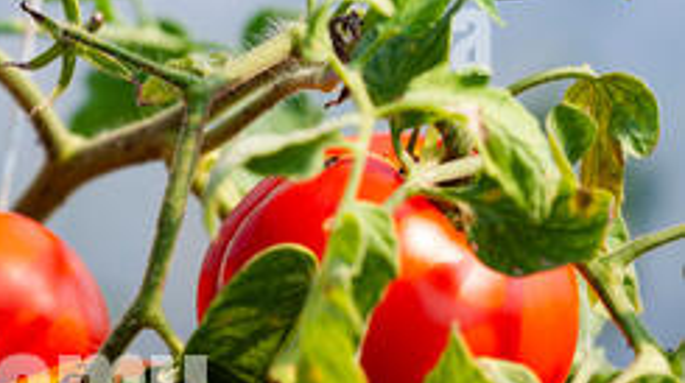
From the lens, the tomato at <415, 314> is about forty-three centimetres away.
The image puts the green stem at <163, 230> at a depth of forty-two centimetres.
